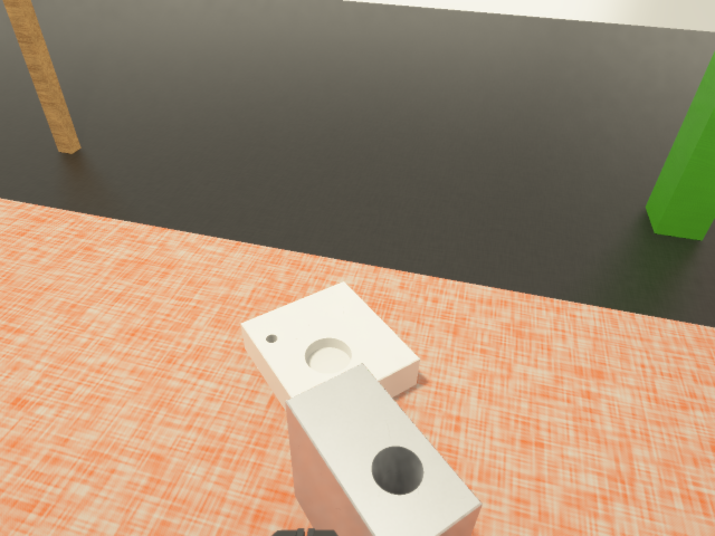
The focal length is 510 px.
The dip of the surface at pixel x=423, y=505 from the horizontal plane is 0 deg.
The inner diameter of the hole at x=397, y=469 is 1.5cm.
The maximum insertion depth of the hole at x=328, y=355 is 0.7cm.
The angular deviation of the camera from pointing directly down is 51 deg.
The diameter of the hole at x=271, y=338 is 0.6cm.
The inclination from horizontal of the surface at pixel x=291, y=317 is 0 deg.
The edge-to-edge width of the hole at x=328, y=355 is 2.2cm.
